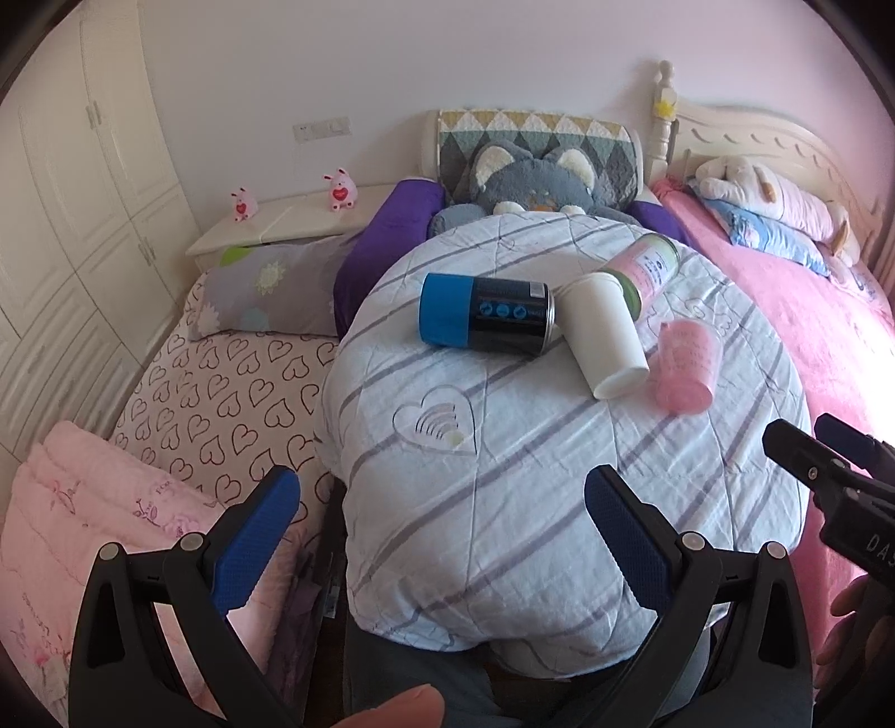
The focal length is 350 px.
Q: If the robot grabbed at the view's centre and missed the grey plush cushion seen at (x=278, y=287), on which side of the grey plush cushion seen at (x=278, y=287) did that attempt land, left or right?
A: right
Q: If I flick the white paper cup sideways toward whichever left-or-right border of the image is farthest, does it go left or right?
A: left
